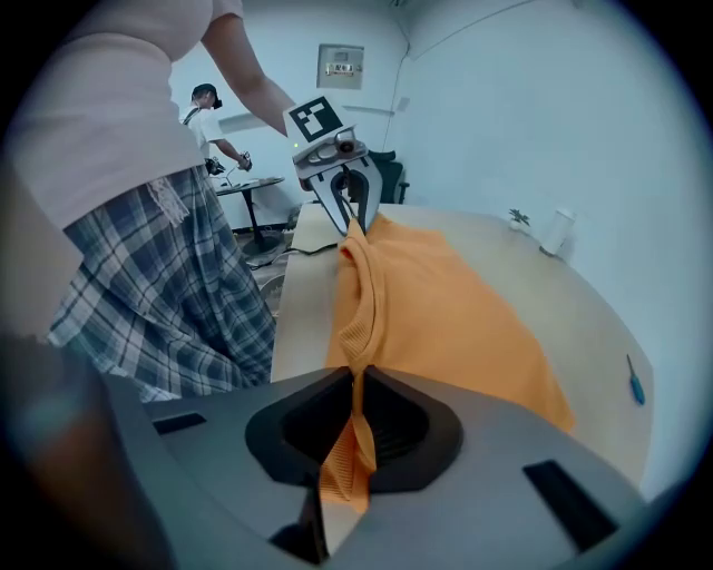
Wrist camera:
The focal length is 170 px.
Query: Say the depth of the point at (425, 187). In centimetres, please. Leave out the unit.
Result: 134.5
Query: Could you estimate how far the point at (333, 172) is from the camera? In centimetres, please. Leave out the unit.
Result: 20.5
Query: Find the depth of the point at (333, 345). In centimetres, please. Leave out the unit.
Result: 16.4
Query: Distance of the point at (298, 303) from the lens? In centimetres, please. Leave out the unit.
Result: 21.0
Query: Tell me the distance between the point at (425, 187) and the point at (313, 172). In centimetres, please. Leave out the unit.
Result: 151.2
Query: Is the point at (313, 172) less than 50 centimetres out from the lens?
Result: yep
